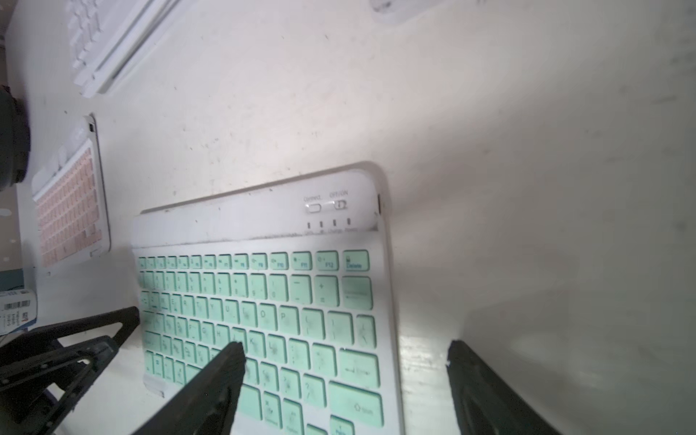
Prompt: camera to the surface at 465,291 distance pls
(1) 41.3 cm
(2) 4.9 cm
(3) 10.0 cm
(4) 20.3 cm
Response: 3

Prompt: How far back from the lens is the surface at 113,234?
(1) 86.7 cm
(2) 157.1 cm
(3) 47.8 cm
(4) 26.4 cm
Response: 4

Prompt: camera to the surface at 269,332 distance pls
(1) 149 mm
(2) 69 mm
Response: 1

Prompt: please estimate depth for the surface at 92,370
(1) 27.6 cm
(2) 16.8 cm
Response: 2

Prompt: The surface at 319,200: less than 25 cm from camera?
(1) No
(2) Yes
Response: 2

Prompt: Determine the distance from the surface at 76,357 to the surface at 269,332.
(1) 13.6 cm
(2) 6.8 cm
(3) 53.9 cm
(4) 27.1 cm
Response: 1

